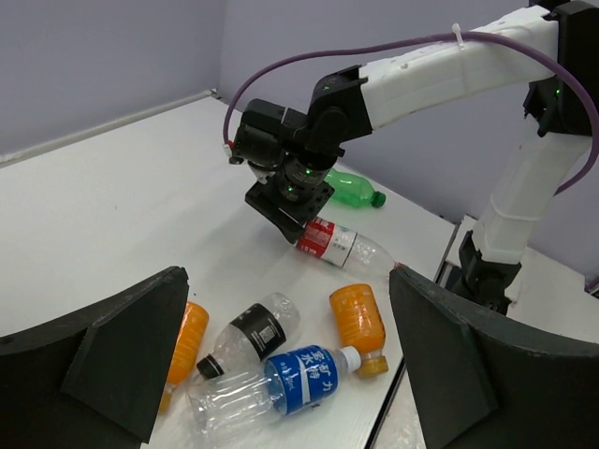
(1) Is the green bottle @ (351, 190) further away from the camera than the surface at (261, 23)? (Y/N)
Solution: N.
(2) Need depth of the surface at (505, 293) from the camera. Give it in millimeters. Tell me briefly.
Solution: Somewhere near 665 mm.
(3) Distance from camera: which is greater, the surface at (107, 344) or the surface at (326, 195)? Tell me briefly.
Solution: It's the surface at (326, 195).
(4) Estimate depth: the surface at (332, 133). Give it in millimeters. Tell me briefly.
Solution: Depth: 388 mm.
